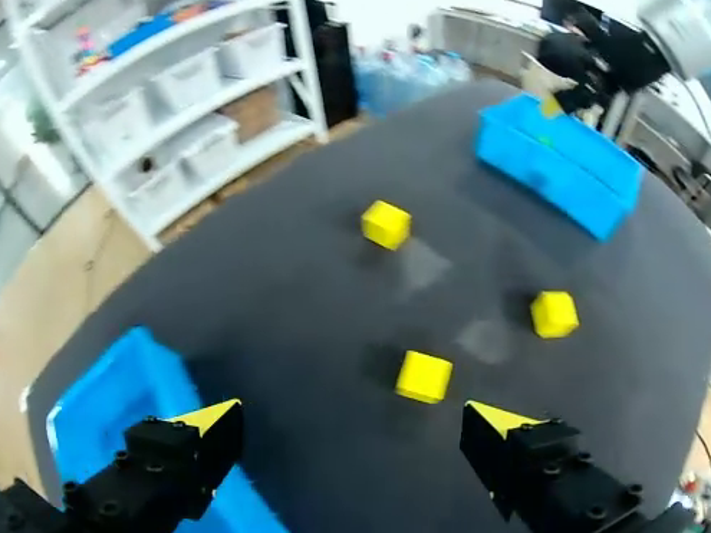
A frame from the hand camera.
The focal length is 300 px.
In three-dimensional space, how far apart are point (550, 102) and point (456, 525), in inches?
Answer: 17.0
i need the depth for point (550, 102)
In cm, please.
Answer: 26.0
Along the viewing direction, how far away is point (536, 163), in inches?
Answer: 12.6
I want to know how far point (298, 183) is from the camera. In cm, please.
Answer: 38.8
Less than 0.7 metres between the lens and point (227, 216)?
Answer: Yep
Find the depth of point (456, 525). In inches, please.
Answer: 6.3
